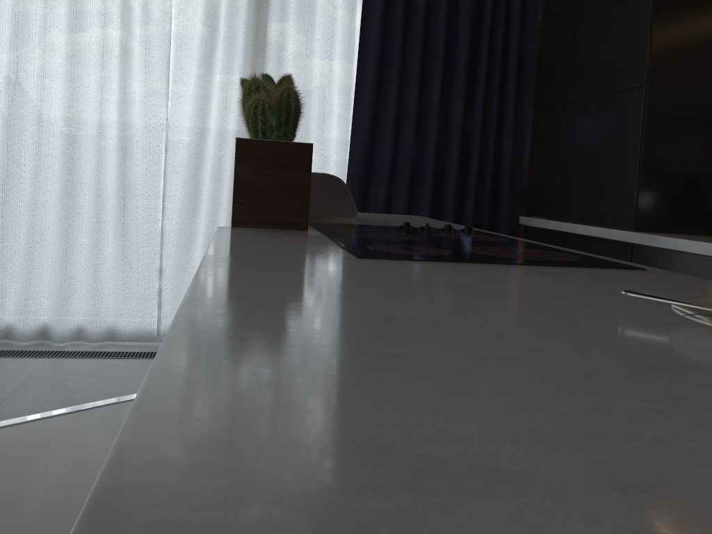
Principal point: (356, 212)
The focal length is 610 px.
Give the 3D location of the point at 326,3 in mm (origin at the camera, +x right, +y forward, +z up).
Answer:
(-153, 3175, 1081)

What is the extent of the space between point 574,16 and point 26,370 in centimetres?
293

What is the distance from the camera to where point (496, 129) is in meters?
3.29

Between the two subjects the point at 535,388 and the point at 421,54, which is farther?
the point at 421,54

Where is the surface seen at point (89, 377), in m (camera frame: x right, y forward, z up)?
(-1.11, 2.57, -0.69)

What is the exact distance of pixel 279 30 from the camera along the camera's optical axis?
3109 millimetres

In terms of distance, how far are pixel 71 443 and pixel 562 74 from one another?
2888 mm

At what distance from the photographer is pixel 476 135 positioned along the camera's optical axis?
3.25 metres

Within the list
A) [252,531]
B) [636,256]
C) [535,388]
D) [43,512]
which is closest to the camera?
[252,531]

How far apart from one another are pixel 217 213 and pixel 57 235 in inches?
30.4

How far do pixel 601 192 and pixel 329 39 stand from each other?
1.53 meters

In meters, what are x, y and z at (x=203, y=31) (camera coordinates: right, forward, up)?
(-0.76, 3.05, 0.90)

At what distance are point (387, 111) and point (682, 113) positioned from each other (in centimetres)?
137

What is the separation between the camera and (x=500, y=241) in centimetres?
143

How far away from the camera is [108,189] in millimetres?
3031

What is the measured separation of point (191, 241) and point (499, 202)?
164 centimetres

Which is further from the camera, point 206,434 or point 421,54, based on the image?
point 421,54

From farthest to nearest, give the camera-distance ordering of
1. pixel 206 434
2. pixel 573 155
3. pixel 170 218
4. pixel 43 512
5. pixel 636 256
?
1. pixel 170 218
2. pixel 573 155
3. pixel 636 256
4. pixel 43 512
5. pixel 206 434

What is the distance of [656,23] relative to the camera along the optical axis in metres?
2.35

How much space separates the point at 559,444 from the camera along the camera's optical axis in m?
0.29

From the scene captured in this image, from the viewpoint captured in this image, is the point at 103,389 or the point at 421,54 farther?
the point at 421,54

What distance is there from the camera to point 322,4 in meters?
3.19

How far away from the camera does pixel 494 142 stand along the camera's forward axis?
3293 millimetres
